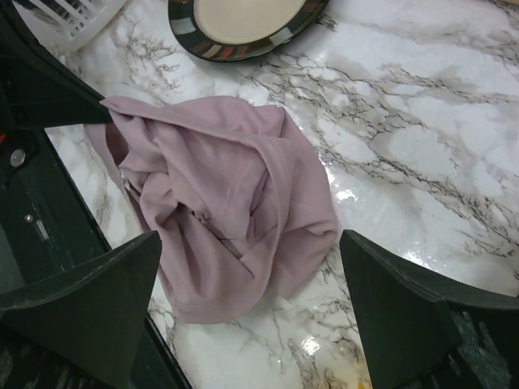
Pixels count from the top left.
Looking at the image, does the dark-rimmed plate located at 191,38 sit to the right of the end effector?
No.
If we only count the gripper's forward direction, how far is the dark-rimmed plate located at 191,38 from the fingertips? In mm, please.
329 mm ahead.
